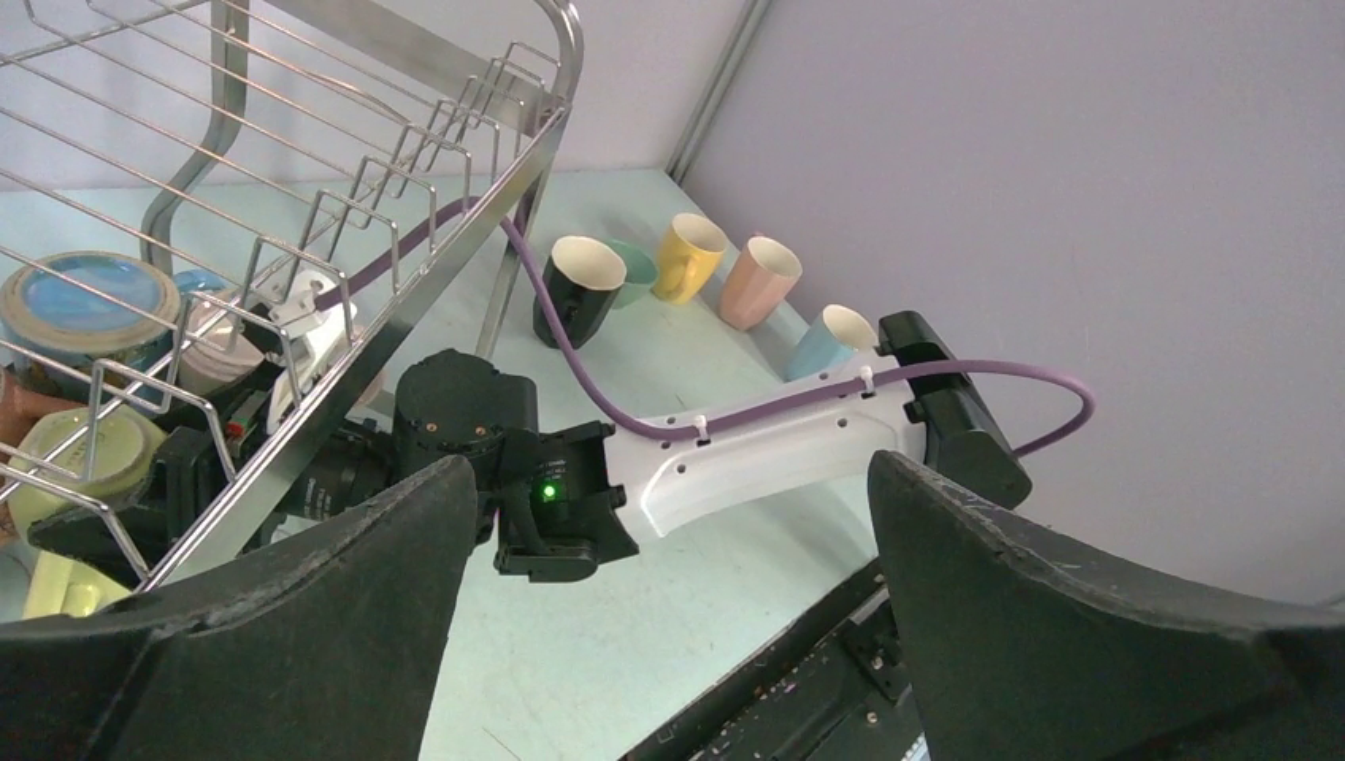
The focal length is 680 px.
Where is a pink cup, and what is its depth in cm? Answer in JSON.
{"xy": [768, 268], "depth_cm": 90.2}
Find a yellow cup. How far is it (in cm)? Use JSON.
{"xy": [693, 246], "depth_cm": 84.6}
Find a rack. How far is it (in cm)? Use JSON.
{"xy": [245, 59], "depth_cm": 40.8}
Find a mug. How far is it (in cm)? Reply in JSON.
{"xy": [586, 268], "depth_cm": 74.0}
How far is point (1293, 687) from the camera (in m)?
0.050
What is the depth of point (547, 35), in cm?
84.2
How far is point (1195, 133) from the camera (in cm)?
69.9
